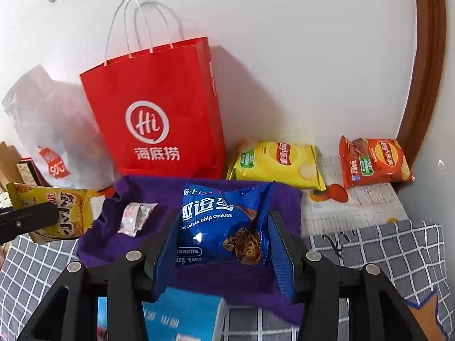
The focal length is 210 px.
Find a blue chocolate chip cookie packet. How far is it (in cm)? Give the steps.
Location: (222, 226)
Edges: (180, 225), (265, 224)
Apparent size = sqrt((265 - 180)^2 + (225 - 224)^2) = 85 px
Real size: about 4.6 cm
Depth = focal length * real size / apparent size = 210 * 4.6 / 85 = 11.4 cm
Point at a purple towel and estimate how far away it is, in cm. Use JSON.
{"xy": [243, 284], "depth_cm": 24.7}
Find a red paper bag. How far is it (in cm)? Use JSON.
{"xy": [153, 100], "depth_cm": 30.6}
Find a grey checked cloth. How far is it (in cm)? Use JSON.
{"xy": [252, 336], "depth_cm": 19.1}
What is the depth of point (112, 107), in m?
0.32
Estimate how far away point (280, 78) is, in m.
0.37
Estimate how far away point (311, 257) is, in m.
0.07
